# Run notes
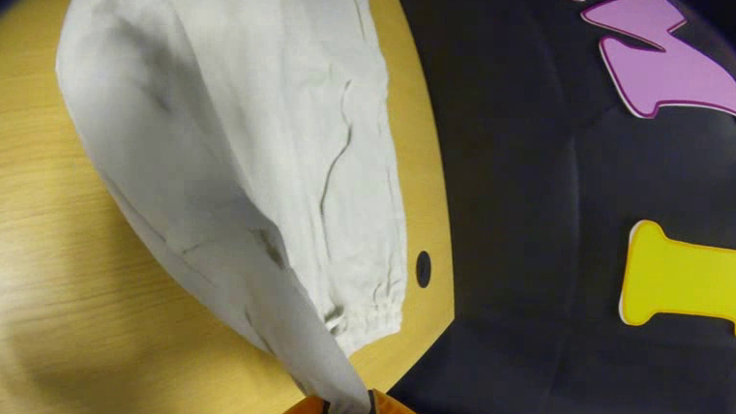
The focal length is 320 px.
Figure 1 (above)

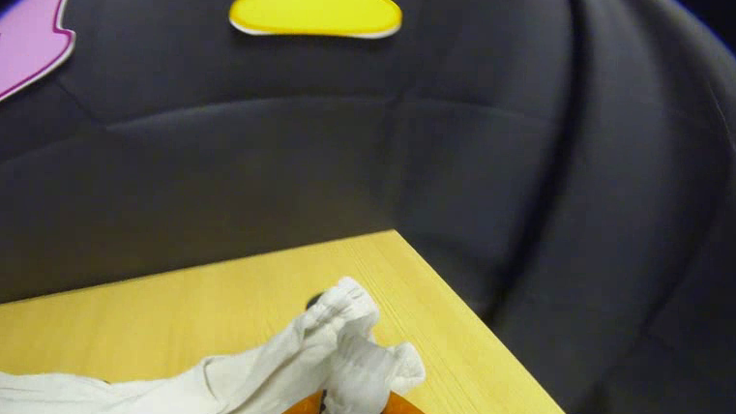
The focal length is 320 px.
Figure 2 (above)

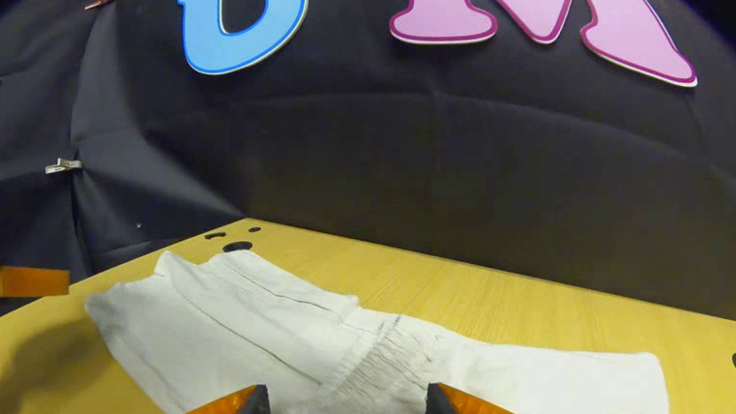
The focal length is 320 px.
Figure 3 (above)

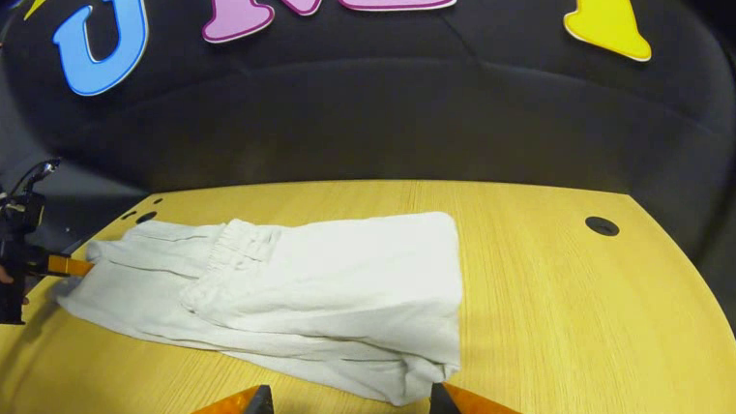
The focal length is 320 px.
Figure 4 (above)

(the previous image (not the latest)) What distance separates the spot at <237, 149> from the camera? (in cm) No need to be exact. About 56 cm from the camera.
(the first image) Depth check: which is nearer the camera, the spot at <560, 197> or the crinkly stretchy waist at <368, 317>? That would be the crinkly stretchy waist at <368, 317>.
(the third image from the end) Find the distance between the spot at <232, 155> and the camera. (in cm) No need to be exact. About 30 cm.
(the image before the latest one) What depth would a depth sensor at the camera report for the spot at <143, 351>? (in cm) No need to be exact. Somewhere near 22 cm.
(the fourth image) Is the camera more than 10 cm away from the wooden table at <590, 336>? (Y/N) Y
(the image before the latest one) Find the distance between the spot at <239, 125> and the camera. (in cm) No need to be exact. It's 53 cm away.
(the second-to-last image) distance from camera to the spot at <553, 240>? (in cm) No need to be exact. It's roughly 35 cm from the lens.
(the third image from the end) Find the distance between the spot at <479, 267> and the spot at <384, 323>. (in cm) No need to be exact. About 28 cm.
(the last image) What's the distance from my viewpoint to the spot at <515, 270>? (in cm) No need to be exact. 29 cm, roughly.
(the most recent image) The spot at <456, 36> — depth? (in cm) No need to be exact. Its depth is about 35 cm.
